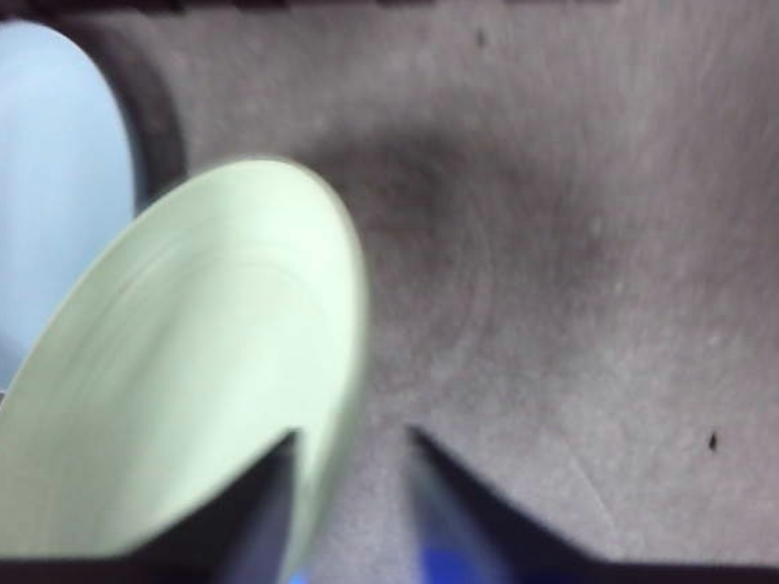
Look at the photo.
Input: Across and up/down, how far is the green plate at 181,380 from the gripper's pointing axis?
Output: Left by 6.5cm, down by 2.9cm
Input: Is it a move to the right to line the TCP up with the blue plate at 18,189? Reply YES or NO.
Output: NO
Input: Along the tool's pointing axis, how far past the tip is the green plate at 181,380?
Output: 9.9cm
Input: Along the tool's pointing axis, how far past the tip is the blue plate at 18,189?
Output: 27.1cm
